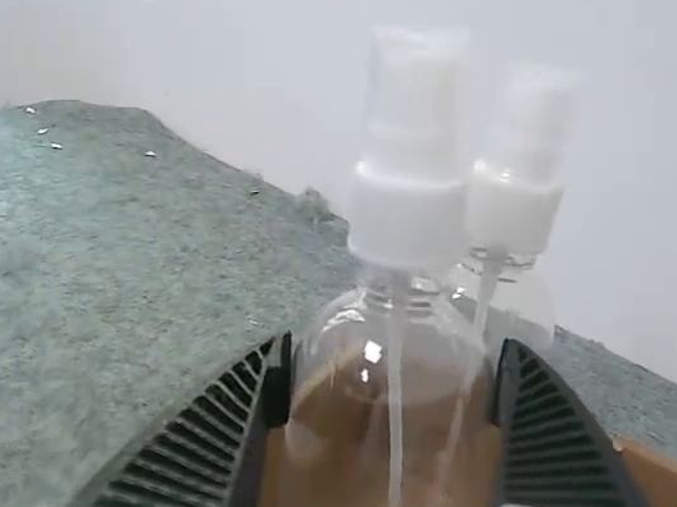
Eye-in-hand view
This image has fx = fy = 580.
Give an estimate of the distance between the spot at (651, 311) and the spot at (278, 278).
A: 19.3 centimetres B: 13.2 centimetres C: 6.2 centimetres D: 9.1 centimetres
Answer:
A
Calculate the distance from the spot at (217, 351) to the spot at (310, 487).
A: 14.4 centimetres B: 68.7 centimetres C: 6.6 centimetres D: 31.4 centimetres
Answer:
A
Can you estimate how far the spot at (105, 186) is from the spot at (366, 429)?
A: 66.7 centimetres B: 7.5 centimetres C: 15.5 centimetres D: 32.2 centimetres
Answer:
D
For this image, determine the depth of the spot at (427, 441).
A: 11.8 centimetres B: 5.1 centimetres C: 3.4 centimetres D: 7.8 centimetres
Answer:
A
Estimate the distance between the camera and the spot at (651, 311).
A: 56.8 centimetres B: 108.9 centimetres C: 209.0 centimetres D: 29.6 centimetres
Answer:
D
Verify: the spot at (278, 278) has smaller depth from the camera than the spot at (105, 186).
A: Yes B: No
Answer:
A
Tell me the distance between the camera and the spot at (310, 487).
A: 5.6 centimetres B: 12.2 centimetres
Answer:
B
